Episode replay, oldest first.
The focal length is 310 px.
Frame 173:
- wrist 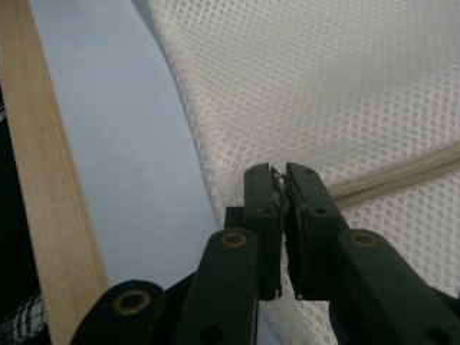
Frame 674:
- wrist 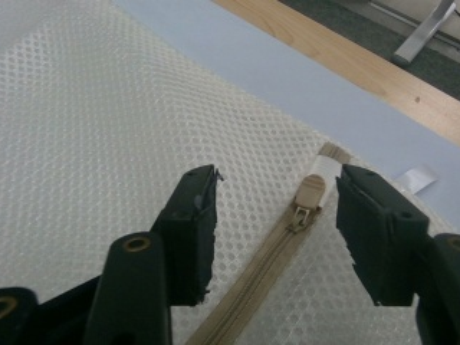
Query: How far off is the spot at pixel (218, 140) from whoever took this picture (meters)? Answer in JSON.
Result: {"result_m": 0.147}
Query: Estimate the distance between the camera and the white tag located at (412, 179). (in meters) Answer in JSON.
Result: {"result_m": 0.149}
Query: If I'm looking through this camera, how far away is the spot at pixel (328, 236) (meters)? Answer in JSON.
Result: {"result_m": 0.120}
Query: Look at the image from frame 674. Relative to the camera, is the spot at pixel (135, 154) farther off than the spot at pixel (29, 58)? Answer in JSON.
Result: {"result": false}
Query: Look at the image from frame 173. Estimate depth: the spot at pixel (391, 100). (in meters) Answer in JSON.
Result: {"result_m": 0.136}
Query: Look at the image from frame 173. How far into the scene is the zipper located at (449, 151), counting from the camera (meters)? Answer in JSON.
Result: {"result_m": 0.123}
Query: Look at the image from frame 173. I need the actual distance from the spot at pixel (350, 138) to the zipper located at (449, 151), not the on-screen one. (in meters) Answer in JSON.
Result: {"result_m": 0.041}
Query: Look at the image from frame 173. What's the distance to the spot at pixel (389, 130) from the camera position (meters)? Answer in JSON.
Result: {"result_m": 0.129}
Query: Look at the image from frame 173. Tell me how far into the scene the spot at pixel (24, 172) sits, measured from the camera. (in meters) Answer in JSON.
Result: {"result_m": 0.160}
